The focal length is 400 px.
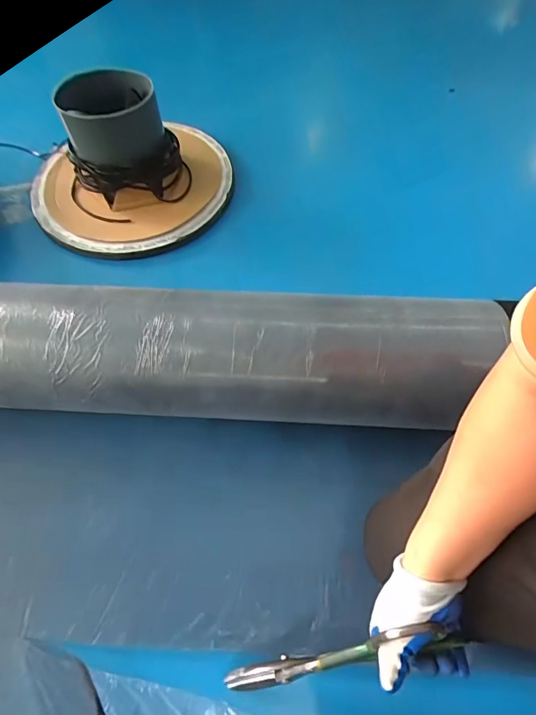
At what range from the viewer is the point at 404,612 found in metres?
0.392

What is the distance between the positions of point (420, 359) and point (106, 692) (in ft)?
1.998

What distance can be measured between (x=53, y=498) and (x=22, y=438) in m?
0.119

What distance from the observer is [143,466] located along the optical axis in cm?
63.7

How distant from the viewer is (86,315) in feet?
1.868

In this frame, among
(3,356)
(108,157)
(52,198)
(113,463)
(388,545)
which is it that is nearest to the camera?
(388,545)

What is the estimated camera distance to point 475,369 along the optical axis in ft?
1.889

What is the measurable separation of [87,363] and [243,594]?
0.395m

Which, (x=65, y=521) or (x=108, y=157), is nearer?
(x=65, y=521)

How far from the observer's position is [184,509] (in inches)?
24.57

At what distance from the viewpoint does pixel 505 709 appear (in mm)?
494

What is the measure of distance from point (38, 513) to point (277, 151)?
84.9 centimetres

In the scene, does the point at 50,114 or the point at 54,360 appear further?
the point at 50,114

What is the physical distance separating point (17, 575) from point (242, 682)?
0.353 m

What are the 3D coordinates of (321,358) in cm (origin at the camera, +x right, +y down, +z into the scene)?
(7.7, 0.2, 57.9)

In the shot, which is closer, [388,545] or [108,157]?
[388,545]

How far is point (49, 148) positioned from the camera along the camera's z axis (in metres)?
1.032

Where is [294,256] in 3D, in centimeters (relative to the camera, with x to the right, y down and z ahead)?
(6.4, -24.9, 99.5)

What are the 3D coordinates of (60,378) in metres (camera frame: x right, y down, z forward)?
(-0.295, 0.029, 0.571)

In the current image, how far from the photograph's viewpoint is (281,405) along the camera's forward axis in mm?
617

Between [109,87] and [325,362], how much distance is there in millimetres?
707

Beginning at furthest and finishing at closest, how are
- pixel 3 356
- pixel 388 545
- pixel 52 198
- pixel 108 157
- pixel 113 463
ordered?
pixel 52 198, pixel 108 157, pixel 113 463, pixel 3 356, pixel 388 545

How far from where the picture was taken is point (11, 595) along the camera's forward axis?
1.877 feet
